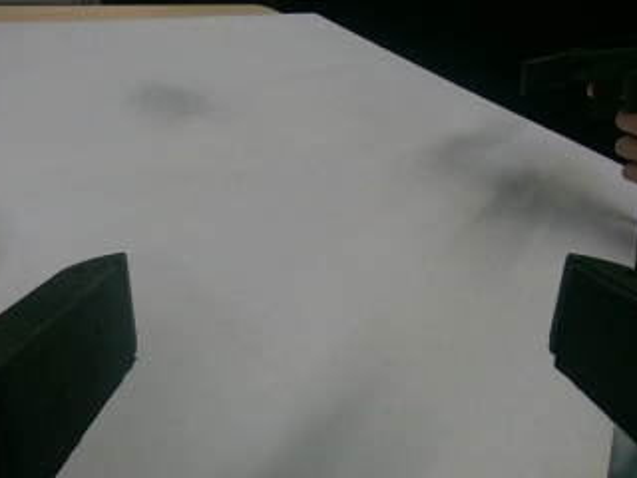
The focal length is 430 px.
Comparing how far the point at [257, 351] and the point at [363, 325] are from the camera, the nearer is the point at [257, 351].
Between the point at [212, 413] and the point at [584, 439], the one that comes first in depth is the point at [212, 413].
Along the depth axis, the point at [219, 60] lies beyond the point at [357, 247] by 5.9 inches.
Relative to the camera, the point at [206, 375] sits at a depth of 6.8 inches.
